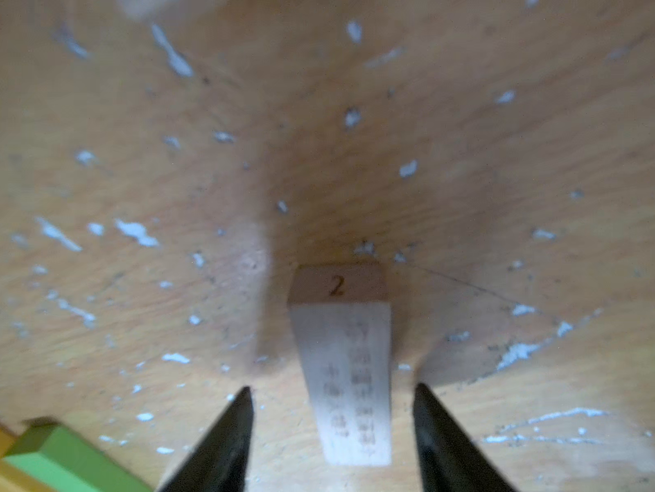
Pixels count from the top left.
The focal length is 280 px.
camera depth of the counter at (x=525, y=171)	5.9cm
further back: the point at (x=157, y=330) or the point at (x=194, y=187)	the point at (x=157, y=330)
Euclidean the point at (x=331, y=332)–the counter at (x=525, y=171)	5.5cm
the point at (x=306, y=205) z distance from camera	6.7cm
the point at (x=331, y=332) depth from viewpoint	7.0cm
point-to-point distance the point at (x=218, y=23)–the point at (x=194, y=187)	3.2cm
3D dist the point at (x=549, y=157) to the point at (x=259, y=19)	6.3cm
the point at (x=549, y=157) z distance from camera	5.7cm
